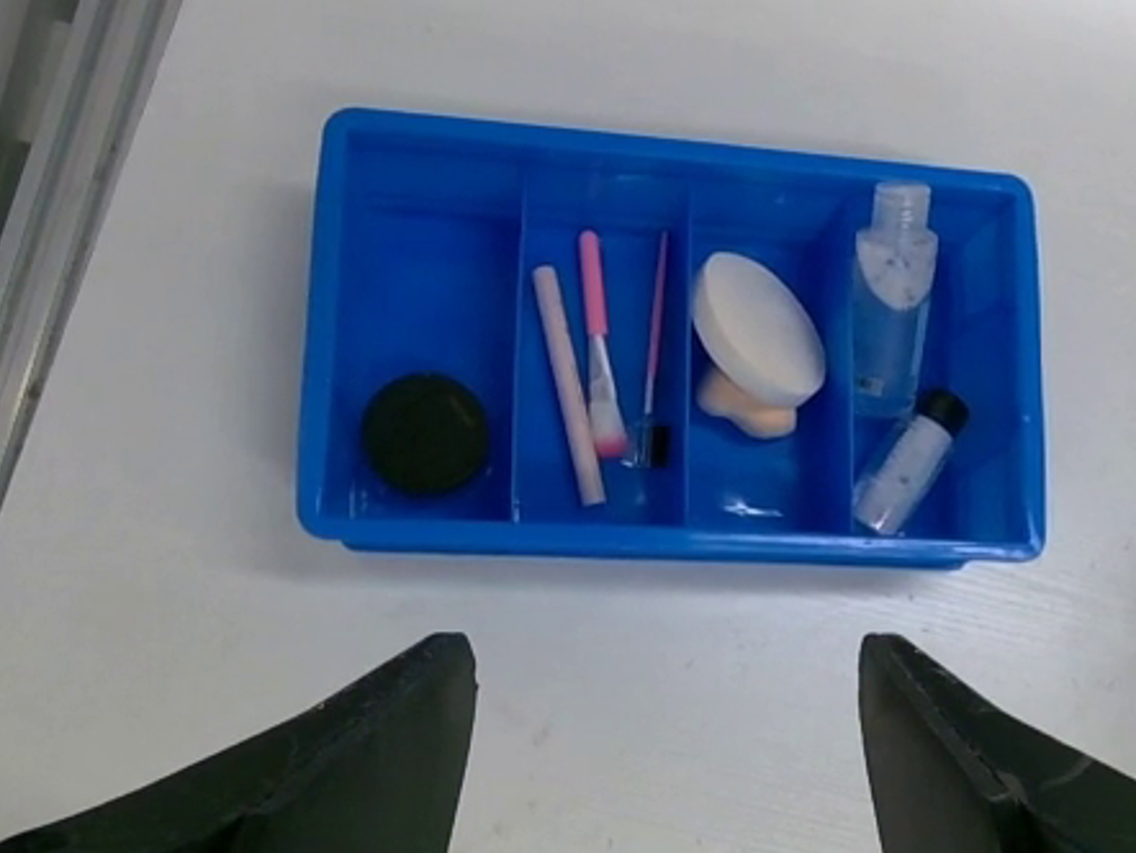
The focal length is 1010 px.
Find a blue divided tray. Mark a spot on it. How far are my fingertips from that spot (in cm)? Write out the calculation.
Where the fingertips would meet: at (659, 653), depth: about 14.9 cm
Blue divided tray: at (438, 209), depth: about 52.5 cm
Forward = object depth - fingertip depth = 52.5 - 14.9 = 37.6 cm
Right of the fingertips: about -13.1 cm
Down from the fingertips: about -19.2 cm
Total distance = sqrt(forward^2 + right^2 + down^2) = sqrt(37.6^2 + (-13.1)^2 + (-19.2)^2) = 44.2 cm
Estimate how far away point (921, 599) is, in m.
0.562
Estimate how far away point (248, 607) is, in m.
0.501
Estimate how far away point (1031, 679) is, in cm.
56.7
